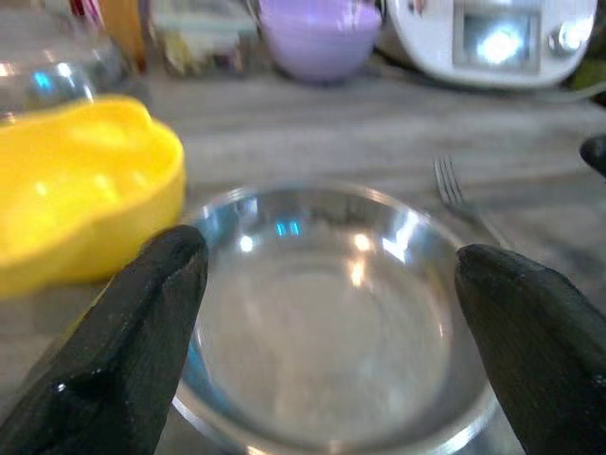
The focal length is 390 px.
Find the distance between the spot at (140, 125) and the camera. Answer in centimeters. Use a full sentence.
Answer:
The distance between the lens and the spot at (140, 125) is 23.3 cm.
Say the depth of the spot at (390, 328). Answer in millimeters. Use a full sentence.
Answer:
Measured from the camera, the spot at (390, 328) is 200 mm away.
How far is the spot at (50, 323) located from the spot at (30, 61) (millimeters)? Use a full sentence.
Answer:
As the crow flies, the spot at (50, 323) to the spot at (30, 61) is 217 mm.
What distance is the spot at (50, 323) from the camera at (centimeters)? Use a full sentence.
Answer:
Seen from the camera, the spot at (50, 323) lies at a depth of 18.6 cm.
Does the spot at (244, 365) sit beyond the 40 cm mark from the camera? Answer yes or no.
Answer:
no
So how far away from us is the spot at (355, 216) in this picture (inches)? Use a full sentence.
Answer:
Along the camera's viewing axis, the spot at (355, 216) is 9.4 in out.
